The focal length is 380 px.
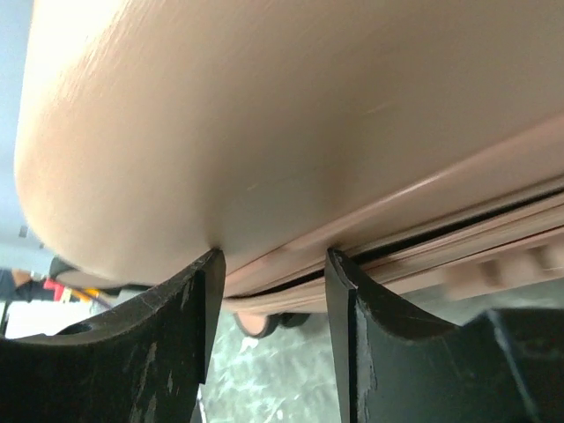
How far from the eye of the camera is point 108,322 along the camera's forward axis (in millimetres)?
77

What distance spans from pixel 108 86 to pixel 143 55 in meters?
0.02

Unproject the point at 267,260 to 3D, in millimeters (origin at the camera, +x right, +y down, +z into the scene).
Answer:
(-6, 20, 153)

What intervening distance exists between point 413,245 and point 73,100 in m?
0.11

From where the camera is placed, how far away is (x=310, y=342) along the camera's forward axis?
12.76 inches

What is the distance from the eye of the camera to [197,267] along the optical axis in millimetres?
116

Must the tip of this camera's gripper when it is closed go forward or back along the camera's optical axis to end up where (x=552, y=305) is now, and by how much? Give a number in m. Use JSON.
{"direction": "forward", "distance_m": 0.037}

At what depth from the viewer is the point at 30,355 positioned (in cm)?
4.4

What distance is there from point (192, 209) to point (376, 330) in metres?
0.08

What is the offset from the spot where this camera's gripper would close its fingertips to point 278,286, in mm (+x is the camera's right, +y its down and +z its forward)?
(2, 17, 30)

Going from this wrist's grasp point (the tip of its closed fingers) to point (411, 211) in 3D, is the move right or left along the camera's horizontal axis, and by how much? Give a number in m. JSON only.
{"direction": "right", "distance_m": 0.041}

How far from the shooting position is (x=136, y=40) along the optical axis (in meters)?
0.08

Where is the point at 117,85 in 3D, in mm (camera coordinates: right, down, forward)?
(-41, -31, 95)

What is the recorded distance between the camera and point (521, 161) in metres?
0.09

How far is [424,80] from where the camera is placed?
0.253ft

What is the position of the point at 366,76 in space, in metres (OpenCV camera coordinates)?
(0.017, -0.028, 0.079)

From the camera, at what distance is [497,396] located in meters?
0.03

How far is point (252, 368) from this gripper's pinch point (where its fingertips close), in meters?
0.28

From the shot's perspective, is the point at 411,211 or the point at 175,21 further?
the point at 411,211

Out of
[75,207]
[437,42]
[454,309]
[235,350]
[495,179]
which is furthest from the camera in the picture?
[235,350]

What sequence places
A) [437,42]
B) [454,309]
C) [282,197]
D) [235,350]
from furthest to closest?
[235,350] → [454,309] → [282,197] → [437,42]

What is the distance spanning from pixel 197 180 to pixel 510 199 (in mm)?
89

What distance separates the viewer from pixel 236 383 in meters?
0.40

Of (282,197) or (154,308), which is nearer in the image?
(154,308)

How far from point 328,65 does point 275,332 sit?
1.058 ft

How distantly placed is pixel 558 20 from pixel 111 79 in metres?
0.10
